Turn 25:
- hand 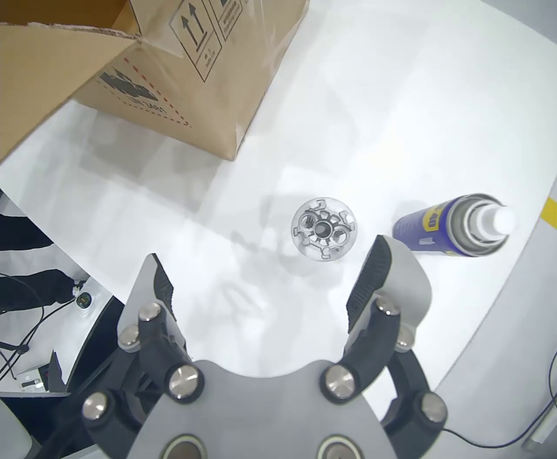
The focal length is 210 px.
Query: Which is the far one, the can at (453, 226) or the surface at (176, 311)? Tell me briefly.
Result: The surface at (176, 311).
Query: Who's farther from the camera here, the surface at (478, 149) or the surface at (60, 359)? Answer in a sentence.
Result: The farther one is the surface at (60, 359).
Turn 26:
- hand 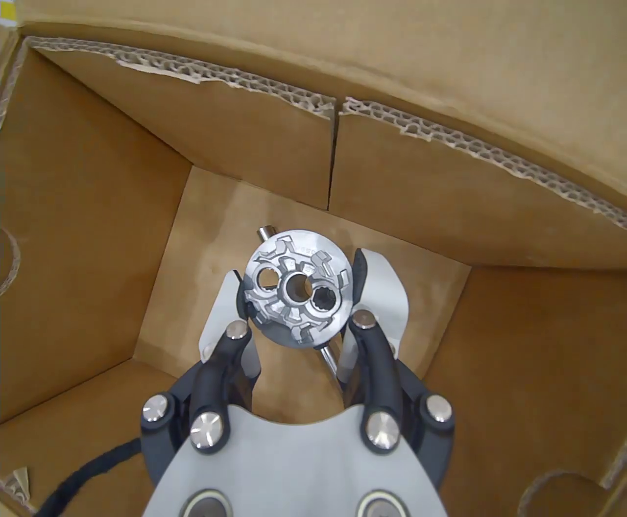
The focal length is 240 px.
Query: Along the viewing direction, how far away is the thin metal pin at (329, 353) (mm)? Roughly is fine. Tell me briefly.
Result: About 221 millimeters from the camera.
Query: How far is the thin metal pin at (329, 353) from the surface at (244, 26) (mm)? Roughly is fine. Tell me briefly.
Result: Roughly 225 millimeters.
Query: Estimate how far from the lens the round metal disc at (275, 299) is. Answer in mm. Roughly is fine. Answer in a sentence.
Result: The round metal disc at (275, 299) sits about 100 millimeters away.
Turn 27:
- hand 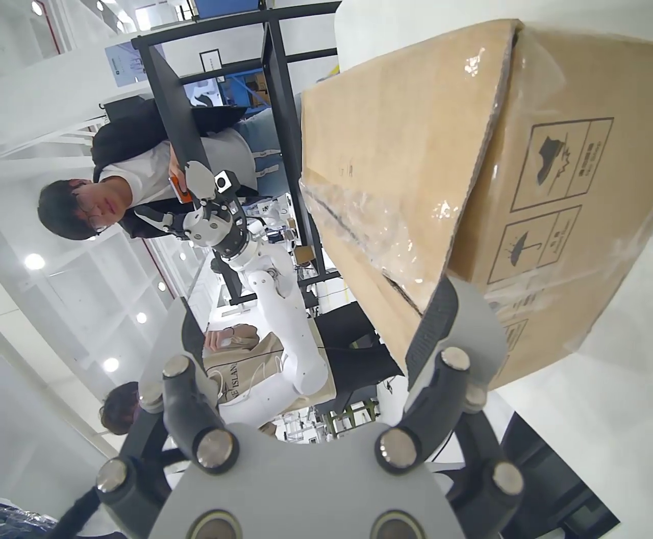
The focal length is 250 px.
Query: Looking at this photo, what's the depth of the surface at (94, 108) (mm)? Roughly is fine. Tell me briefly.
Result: Maybe 2677 millimeters.
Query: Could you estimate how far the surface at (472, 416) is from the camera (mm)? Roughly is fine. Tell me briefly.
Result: Depth: 76 millimeters.
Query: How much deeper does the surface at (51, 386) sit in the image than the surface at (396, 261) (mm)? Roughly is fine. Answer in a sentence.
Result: That's about 2719 millimeters.
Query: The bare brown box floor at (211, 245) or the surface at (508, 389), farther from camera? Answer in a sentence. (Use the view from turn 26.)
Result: My answer is the bare brown box floor at (211, 245).
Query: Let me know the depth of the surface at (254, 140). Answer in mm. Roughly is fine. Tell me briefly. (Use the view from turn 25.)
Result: Close to 264 millimeters.
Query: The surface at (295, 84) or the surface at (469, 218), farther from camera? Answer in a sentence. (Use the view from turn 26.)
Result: The surface at (469, 218) is further away.
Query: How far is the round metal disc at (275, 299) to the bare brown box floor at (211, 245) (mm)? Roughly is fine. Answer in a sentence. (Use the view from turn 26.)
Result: It's about 164 millimeters.
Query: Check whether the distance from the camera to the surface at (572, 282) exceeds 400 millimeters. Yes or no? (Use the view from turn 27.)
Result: No
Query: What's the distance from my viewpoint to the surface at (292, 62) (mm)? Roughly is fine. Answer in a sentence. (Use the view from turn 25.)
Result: It's roughly 258 millimeters from the lens.
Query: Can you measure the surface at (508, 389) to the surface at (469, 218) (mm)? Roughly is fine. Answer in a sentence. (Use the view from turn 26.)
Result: My estimate is 111 millimeters.
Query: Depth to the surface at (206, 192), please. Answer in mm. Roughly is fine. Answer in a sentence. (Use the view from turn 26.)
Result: It's about 236 millimeters away.
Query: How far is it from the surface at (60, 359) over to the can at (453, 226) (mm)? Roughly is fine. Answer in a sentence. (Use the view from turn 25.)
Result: The distance is about 1033 millimeters.
